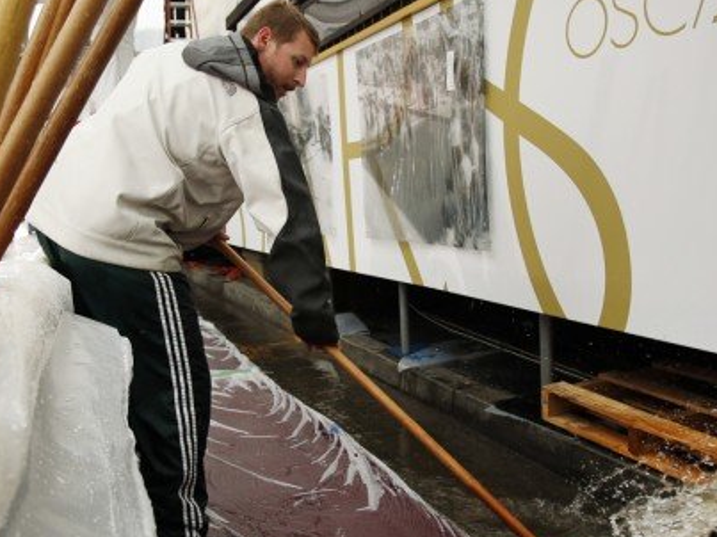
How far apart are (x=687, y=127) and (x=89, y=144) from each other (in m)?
2.06

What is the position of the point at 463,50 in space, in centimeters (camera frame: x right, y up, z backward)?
(55, 115, -373)

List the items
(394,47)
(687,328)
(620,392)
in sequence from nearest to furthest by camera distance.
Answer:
(687,328) < (620,392) < (394,47)

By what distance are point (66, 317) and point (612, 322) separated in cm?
218

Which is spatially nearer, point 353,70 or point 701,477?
point 701,477

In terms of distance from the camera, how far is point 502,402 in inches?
144

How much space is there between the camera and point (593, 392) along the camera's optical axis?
10.1 ft

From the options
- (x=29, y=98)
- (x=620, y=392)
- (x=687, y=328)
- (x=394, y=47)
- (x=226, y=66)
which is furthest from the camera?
(x=394, y=47)

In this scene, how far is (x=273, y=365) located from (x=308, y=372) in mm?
414

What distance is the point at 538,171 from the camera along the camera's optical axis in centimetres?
328

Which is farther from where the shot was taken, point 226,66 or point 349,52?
point 349,52

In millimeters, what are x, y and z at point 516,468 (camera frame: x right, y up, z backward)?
(727, -931, -3151)

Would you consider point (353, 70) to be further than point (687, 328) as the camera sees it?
Yes

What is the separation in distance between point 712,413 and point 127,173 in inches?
90.4

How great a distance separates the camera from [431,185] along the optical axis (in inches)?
164

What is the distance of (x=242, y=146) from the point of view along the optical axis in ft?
6.92

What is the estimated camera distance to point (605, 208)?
2.90 m

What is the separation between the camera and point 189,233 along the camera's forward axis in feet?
7.94

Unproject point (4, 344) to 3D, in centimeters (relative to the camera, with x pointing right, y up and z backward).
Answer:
(-60, -13, -113)

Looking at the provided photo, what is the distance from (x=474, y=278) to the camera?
12.6 feet

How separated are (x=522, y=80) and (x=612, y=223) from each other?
88 centimetres

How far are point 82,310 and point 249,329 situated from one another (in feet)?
14.7

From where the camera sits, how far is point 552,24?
10.2 feet
